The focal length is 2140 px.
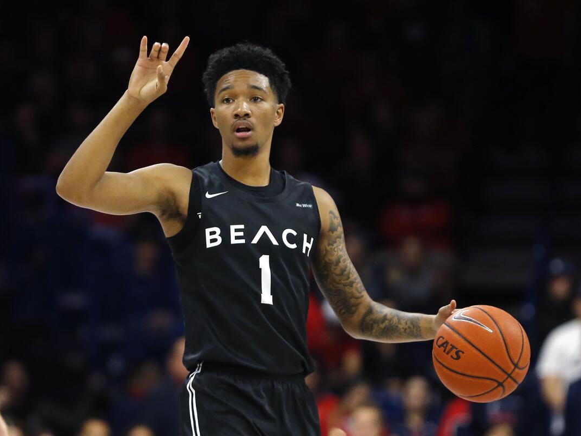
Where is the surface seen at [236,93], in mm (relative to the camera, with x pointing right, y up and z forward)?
(-232, 536, 9226)

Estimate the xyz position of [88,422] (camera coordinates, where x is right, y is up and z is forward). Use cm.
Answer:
(-175, -177, 1851)

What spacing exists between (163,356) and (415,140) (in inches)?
236

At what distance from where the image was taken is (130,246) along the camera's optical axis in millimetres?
22353

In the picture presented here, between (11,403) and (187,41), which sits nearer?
(187,41)

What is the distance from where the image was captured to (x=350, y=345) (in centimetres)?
2161

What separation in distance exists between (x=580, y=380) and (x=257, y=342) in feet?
31.3

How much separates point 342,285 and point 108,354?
1243cm

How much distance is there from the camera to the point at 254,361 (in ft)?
28.8

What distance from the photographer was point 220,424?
28.0ft

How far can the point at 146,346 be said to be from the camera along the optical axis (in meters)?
21.5

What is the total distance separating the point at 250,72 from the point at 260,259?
91 centimetres

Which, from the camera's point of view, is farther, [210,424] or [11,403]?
[11,403]

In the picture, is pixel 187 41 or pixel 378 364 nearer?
pixel 187 41

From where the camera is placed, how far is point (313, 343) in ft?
70.1

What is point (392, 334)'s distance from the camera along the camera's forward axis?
9.75 meters

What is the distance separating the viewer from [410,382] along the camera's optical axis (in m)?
19.5

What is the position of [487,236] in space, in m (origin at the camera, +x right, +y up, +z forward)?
(2.43, -0.23, 26.46)

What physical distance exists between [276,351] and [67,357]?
12.9 metres

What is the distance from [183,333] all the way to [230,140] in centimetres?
1198

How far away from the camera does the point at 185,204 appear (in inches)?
355
